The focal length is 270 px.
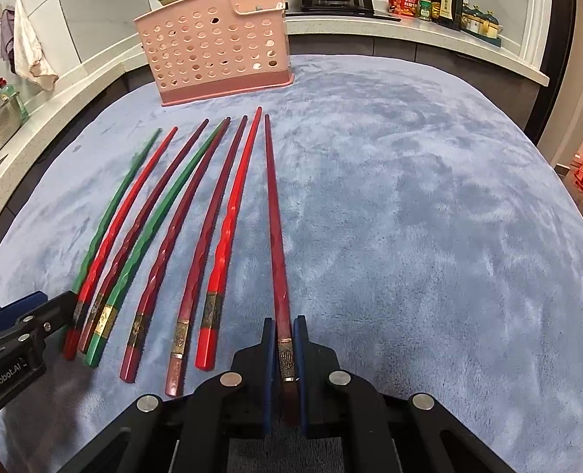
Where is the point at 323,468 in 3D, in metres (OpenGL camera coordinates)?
(0.014, -0.097, -0.082)

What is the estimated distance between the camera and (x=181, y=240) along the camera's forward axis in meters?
0.165

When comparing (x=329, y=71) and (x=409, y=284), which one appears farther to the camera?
(x=329, y=71)

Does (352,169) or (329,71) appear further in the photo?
(329,71)

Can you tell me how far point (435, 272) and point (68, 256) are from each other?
0.268 m

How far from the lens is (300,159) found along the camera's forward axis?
199 millimetres

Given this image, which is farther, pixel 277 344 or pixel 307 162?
pixel 307 162

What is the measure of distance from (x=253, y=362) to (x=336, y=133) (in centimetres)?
19.2

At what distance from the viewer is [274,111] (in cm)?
25.4

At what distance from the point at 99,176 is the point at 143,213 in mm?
118

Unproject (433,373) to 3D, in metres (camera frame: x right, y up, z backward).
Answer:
(0.068, -0.063, -0.102)

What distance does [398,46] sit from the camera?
548mm

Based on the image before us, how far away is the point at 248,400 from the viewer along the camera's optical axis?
0.068 m

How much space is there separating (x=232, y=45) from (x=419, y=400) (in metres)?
0.358

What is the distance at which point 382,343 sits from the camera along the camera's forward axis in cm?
11.5

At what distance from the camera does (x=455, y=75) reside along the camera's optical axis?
583mm

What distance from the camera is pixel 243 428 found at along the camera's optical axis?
0.060 meters

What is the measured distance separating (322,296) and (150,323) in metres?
0.097

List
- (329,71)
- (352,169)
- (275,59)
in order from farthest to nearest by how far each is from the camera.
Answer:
(329,71)
(275,59)
(352,169)

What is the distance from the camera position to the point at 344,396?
0.068 meters

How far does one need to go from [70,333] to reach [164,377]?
0.081 m

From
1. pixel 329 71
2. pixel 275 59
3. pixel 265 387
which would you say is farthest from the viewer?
pixel 329 71

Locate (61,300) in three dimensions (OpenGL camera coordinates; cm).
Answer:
(-14.3, -3.6, -11.9)
